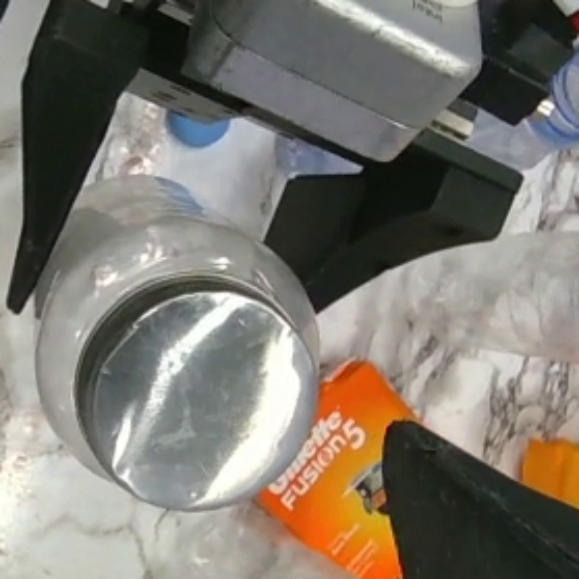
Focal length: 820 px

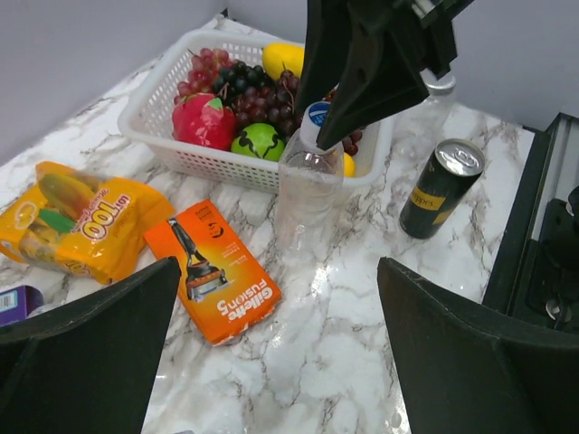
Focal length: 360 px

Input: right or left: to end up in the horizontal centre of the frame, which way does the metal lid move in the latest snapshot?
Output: Left.
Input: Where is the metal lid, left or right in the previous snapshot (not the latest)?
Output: Left.
